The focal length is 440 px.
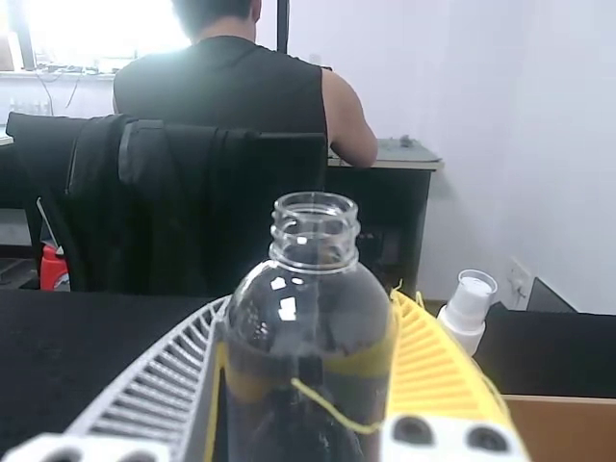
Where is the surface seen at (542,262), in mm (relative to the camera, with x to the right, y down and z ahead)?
(797, 119, 1427)

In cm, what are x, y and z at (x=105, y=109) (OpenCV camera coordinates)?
(-81.3, -49.3, 186.5)

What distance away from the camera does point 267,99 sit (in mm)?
737

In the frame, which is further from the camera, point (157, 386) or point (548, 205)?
point (548, 205)

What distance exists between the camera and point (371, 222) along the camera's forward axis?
5.867 feet

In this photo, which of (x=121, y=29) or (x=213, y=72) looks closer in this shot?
(x=213, y=72)

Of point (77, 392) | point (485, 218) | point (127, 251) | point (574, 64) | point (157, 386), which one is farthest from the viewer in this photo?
point (485, 218)

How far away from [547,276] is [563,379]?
1.17m

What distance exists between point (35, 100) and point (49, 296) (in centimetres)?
176.3

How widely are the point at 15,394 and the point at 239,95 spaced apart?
543 mm

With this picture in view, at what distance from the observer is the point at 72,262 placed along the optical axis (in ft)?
2.45

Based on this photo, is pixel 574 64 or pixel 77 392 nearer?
pixel 77 392

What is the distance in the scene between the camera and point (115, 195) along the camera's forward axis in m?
0.66

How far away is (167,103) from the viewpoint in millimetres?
750

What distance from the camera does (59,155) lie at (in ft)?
2.21

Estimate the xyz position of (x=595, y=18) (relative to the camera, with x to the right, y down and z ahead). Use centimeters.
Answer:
(80.2, -55.6, 116.7)

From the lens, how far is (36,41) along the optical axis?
1860mm

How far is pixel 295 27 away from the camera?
1.78 meters

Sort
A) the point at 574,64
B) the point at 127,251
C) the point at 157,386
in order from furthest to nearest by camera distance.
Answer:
1. the point at 574,64
2. the point at 127,251
3. the point at 157,386

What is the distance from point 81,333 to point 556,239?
53.64 inches

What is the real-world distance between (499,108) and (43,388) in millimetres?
1755

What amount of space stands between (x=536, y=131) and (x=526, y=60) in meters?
0.28

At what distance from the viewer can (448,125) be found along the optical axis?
1760 mm
